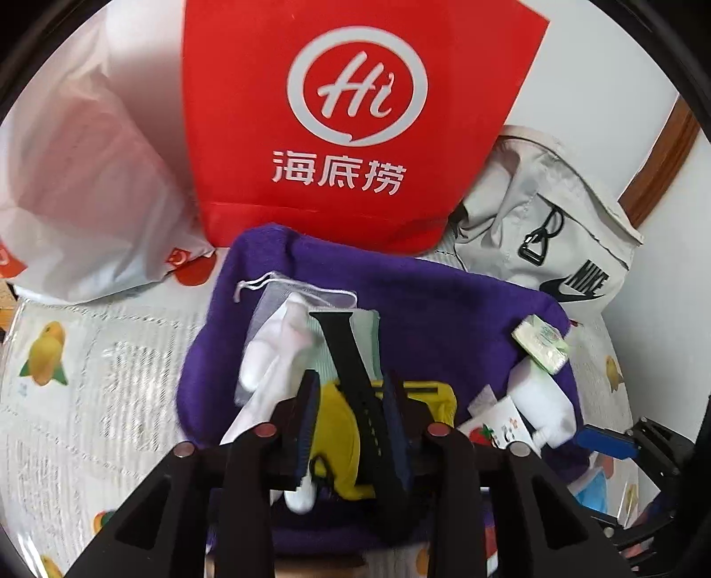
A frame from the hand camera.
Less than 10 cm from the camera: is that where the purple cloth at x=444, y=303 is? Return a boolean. False
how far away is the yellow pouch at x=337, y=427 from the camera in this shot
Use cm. The depth is 13.5 cm.
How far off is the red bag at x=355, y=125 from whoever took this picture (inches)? 5.8 in from the camera.
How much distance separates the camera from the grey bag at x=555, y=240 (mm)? It's roughly 214 mm from the lens.
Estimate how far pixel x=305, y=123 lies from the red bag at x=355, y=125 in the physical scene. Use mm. That's roughly 32 mm.
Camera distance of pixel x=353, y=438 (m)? Approximately 0.132 m.
